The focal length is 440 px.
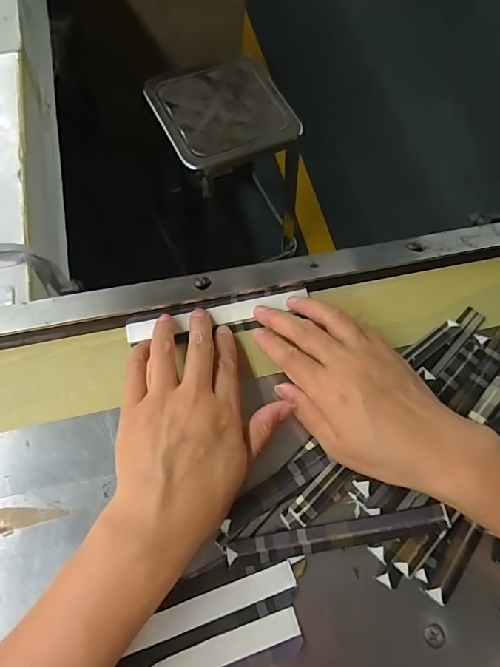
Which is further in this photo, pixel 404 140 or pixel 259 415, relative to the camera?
pixel 404 140

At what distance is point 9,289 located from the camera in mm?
464

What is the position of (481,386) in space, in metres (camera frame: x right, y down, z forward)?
(0.172, 0.039, 0.326)

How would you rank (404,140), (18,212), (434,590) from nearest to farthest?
(434,590) → (18,212) → (404,140)

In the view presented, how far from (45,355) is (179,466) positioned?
0.474 feet

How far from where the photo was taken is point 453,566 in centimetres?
27.9

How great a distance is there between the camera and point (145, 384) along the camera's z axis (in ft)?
0.917

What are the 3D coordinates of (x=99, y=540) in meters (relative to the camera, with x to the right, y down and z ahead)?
(-0.078, 0.107, 0.228)

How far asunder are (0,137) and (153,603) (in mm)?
556

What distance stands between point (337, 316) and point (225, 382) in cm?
9.0

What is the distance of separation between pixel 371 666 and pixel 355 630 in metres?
0.020

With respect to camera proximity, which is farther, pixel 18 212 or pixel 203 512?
pixel 18 212

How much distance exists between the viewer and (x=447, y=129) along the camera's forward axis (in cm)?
142.9

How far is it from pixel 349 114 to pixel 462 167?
0.410m

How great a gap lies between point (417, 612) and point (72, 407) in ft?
0.854

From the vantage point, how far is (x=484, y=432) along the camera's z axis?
26.4 centimetres

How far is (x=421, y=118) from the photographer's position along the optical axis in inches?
56.36

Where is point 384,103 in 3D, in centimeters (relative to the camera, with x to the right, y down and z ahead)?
(43.1, -74.0, 141.3)

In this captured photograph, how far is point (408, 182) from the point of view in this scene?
144.0 centimetres

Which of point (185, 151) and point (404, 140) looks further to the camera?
point (404, 140)

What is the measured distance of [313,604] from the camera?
27.0 centimetres

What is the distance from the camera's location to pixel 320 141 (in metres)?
1.571

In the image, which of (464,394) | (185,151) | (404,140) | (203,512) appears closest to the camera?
(203,512)
